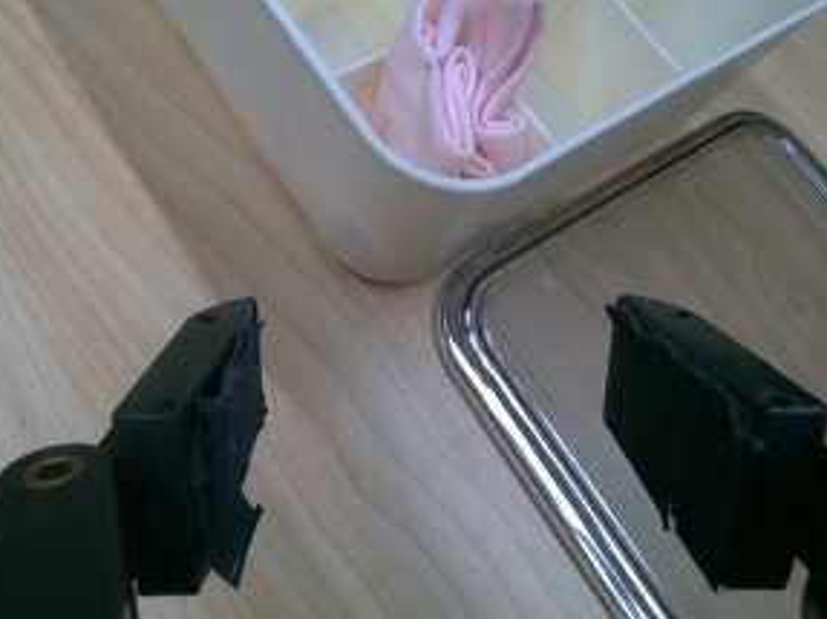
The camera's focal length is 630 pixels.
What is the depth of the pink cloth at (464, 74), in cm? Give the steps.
True size ≈ 3.9 cm
Edge pixels: (387, 61), (518, 83)
Apparent size = sqrt((518 - 387)^2 + (83 - 61)^2) = 133 px
Depth = focal length * true size / apparent size = 630 * 3.9 / 133 = 18.5 cm
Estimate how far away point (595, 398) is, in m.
0.21
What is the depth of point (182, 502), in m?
0.07
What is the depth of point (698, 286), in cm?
24.2
